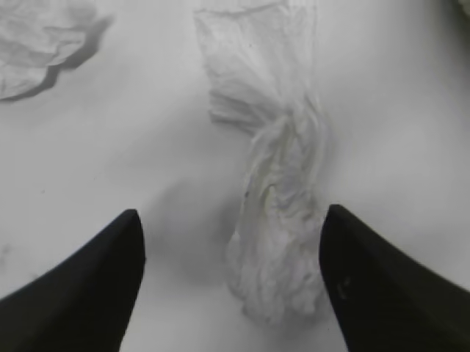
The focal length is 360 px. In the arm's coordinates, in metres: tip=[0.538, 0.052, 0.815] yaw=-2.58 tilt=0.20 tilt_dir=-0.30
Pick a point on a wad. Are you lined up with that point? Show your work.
Wad: at (275, 213)
Going straight down, the gripper lands at: (239, 209)
Offset right in the picture ≈ 0.015 m
Offset up in the picture ≈ -0.003 m
Picture right, in the arm's axes = (cos(yaw), sin(yaw)) = (cos(-2.58), sin(-2.58)) = (-0.846, -0.533)
Picture up, in the arm's axes = (-sin(yaw), cos(yaw)) = (0.533, -0.846)
Move = offset right * picture right + offset up * picture up = 0.015 * (-0.846, -0.533) + (-0.003) * (0.533, -0.846) = (-0.014, -0.005) m
Goal = tip + move = (0.538, 0.052) + (-0.014, -0.005) = (0.524, 0.047) m
Length of the move = sqrt((-0.014)^2 + (-0.005)^2) = 0.015 m
Lined up (within 0.02 m)? 0.015 < 0.02, so yes
